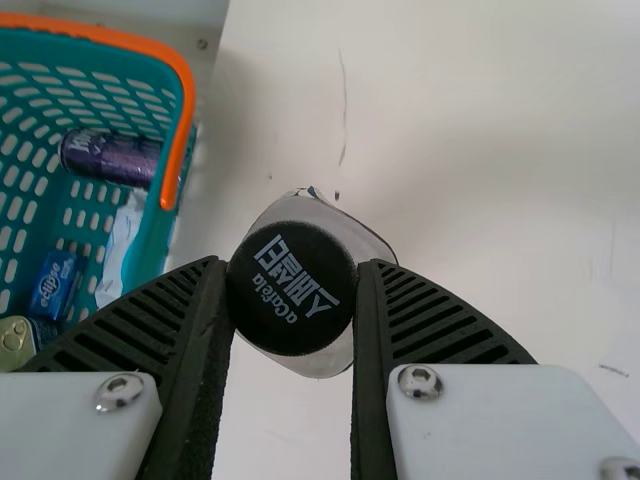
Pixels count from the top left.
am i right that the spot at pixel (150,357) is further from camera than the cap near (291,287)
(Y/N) N
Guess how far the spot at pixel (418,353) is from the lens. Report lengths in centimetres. ~8.2 centimetres
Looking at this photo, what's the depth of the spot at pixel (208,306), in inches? ~4.0 inches
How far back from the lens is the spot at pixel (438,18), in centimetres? ~34.6 centimetres
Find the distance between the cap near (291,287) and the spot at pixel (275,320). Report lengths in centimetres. ~1.1 centimetres
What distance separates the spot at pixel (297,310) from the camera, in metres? ~0.115 metres
